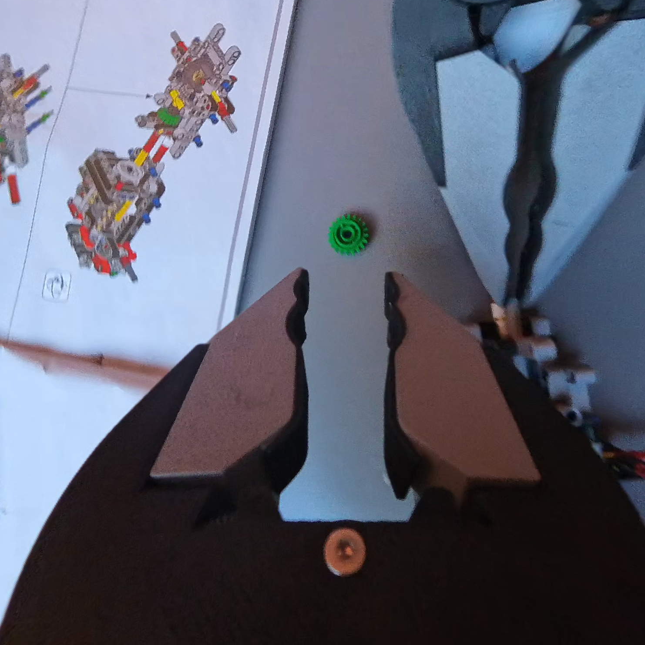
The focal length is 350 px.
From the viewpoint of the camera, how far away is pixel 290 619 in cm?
4.6

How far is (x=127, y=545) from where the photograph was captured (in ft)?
0.19

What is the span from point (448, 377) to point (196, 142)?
7.51 inches

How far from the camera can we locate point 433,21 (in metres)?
0.10

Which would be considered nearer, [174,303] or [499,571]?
[499,571]

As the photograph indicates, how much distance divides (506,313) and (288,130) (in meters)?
0.15

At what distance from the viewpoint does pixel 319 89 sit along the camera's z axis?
19.5cm

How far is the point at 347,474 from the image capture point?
0.607 feet

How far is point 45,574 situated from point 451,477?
0.212 ft

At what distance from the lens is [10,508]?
7.86 inches

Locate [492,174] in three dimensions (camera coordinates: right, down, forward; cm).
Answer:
(6.2, -5.4, 11.9)

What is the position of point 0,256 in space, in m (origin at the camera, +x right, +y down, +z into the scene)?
(-0.180, -0.038, 0.212)

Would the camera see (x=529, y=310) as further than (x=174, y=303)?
No

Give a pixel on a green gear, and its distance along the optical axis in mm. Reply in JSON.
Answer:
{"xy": [348, 233], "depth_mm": 187}

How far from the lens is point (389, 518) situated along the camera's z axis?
0.18 m

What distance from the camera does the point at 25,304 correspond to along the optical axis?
0.21m

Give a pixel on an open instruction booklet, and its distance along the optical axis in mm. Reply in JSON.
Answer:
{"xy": [111, 115], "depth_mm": 207}

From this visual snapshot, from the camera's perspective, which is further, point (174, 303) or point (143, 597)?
point (174, 303)

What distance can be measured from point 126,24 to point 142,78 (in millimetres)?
36
